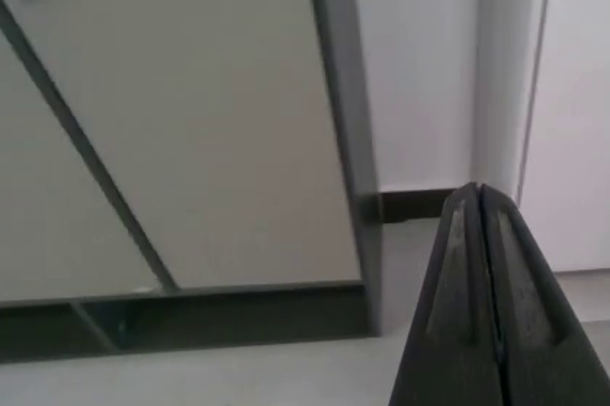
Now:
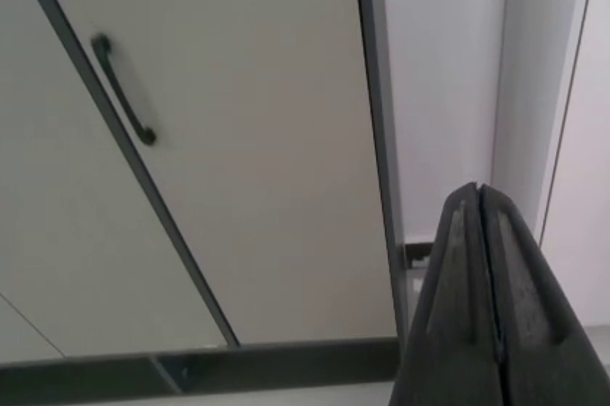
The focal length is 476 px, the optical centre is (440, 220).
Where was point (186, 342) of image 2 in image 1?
[116, 286]
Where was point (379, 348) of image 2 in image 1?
[347, 301]
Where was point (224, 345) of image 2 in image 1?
[159, 289]
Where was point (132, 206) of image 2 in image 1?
[23, 97]
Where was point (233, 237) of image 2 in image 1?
[153, 142]
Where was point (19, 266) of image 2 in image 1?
out of view
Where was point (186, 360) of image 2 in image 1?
[123, 313]
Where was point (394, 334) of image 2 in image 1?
[358, 277]
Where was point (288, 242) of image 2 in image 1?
[221, 151]
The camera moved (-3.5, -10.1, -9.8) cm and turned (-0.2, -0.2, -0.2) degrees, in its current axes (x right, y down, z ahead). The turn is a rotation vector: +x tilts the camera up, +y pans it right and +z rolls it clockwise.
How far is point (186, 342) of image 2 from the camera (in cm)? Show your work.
Same point in image 1: (116, 286)
Lens distortion: small
Without the rotation = (116, 286) rotated by (0.2, 0.2, 0.2) degrees = (118, 283)
Parallax in x = 118 - 186 = -68 px
Pixels from centre = 118 - 440 = -322 px
Depth = (focal length * move right - pixels from centre * move ahead) / parallax = (476 * (-3.5) - (-322) * (-9.8)) / (-68) = (-1666 - 3155.6) / (-68) = -4821.6 / (-68) = 70.9 cm
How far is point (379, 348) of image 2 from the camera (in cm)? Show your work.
Same point in image 1: (347, 301)
Lens distortion: small
Without the rotation = (347, 301) rotated by (0.2, 0.2, 0.2) degrees = (348, 299)
Parallax in y = 299 - 348 = -49 px
Pixels from centre = 299 - 220 = 79 px
Depth = (focal length * move down - pixels from centre * move ahead) / parallax = (476 * (-10.1) - 79 * (-9.8)) / (-49) = (-4807.6 - (-774.2)) / (-49) = -4033.4 / (-49) = 82.3 cm
